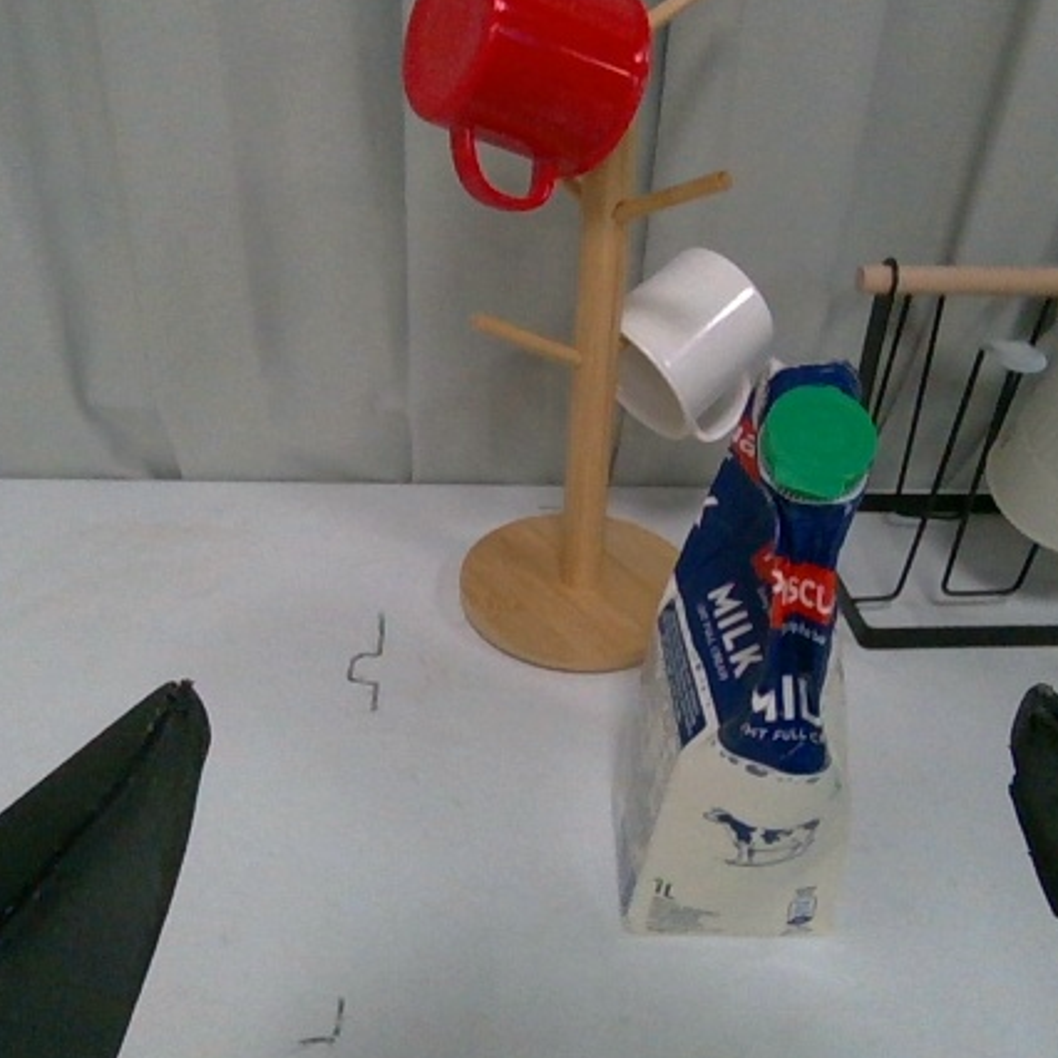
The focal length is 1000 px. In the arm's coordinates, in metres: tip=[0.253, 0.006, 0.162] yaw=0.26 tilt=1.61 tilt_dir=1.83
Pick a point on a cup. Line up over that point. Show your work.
Cup: pixel (525, 60)
Spot straight below the gripper: below the image
Offset right in the image ~ 0.001 m
Offset up in the image ~ 0.297 m
Image right, in the arm's axes = (cos(yaw), sin(yaw)) = (cos(0.26), sin(0.26)) = (0.966, 0.257)
Image up, in the arm's axes = (-sin(yaw), cos(yaw)) = (-0.257, 0.966)
Move = offset right * image right + offset up * image up = 0.001 * (0.966, 0.257) + 0.297 * (-0.257, 0.966) = (-0.075, 0.287) m
New position = tip + move = (0.253, 0.006) + (-0.075, 0.287) = (0.178, 0.293) m
Length of the move = sqrt((-0.075)**2 + 0.287**2) = 0.297 m
Lined up before moving (within 0.02 m)? 0.297 >= 0.02, so no
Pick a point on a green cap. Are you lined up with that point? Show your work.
Green cap: pixel (815, 425)
Spot straight below the gripper: below the image
Offset right in the image ~ 0.081 m
Offset up in the image ~ 0.167 m
Image right, in the arm's axes = (cos(yaw), sin(yaw)) = (cos(0.26), sin(0.26)) = (0.966, 0.257)
Image up, in the arm's axes = (-sin(yaw), cos(yaw)) = (-0.257, 0.966)
Move = offset right * image right + offset up * image up = 0.081 * (0.966, 0.257) + 0.167 * (-0.257, 0.966) = (0.035, 0.182) m
New position = tip + move = (0.253, 0.006) + (0.035, 0.182) = (0.288, 0.188) m
Length of the move = sqrt(0.035**2 + 0.182**2) = 0.185 m
Lined up (within 0.02 m)? 0.185 >= 0.02, so no
